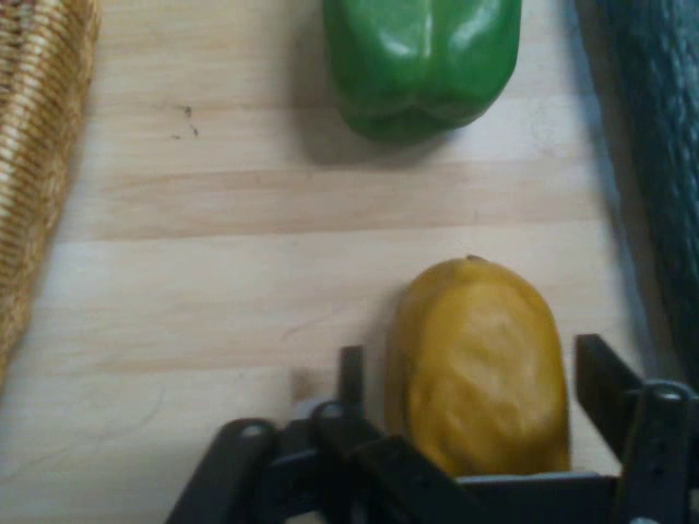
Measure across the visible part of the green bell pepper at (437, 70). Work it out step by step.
Physical size ≈ 5.7 cm
Endpoints: (330, 70), (512, 70)
Size in pixels = 512 − 330 = 182 px
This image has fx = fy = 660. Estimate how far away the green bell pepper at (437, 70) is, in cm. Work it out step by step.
Distance = focal length × physical size ÷ size in pixels = 660 × 5.7 ÷ 182 = 20.7 cm
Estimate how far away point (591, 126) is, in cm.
24.4
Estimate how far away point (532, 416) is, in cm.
16.5
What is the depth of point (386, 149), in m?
0.243
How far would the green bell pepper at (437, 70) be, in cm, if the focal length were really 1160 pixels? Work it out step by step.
Distance = focal length × physical size ÷ size in pixels = 1160 × 5.7 ÷ 182 = 36.3 cm
